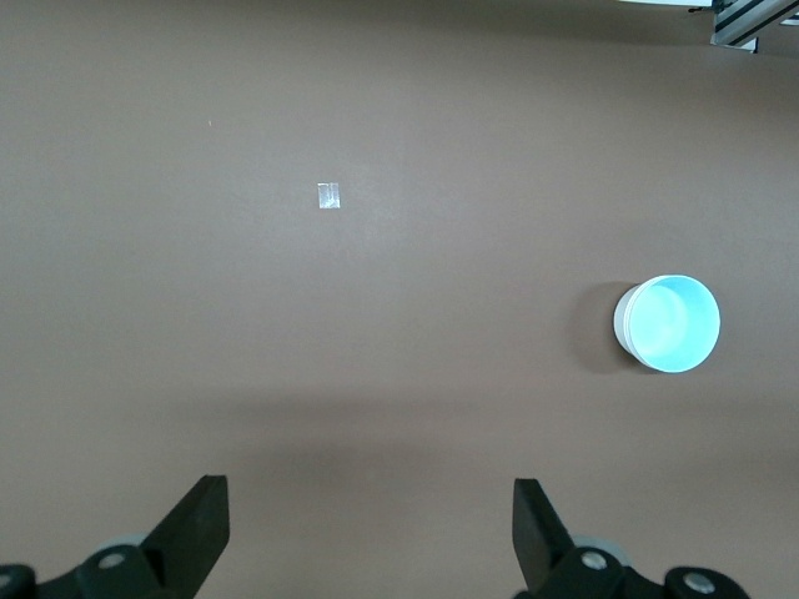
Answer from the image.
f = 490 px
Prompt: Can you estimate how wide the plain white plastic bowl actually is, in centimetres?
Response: 13cm

